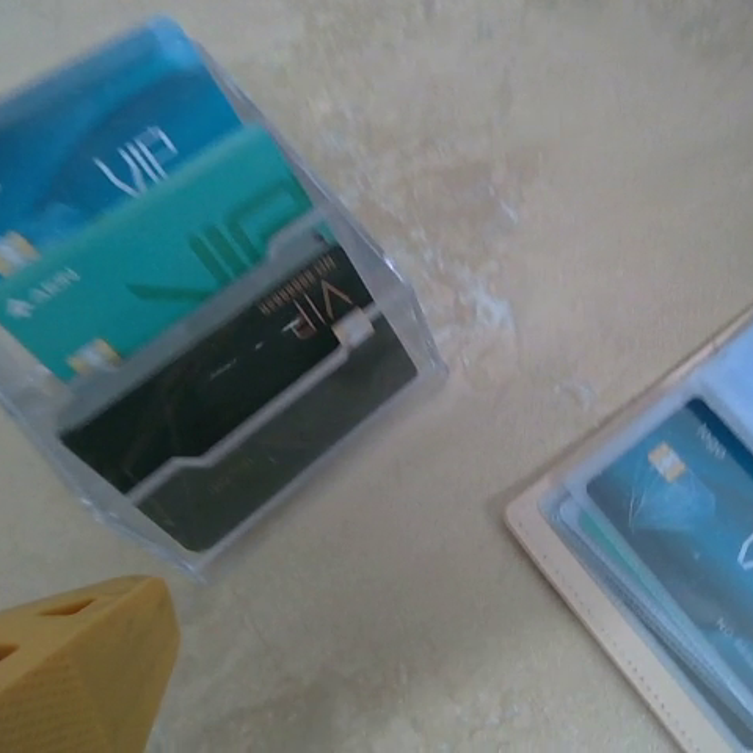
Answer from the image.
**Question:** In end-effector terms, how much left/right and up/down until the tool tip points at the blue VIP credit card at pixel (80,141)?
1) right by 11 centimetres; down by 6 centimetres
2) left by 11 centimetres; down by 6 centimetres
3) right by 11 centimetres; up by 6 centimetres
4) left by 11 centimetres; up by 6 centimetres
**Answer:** 4

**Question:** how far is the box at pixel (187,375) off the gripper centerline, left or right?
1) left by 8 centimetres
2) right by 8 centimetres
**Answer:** 1

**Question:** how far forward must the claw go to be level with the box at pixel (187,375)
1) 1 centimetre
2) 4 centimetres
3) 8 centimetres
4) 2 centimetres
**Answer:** 3

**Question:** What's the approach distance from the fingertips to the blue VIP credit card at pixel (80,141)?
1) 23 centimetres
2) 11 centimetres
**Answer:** 2

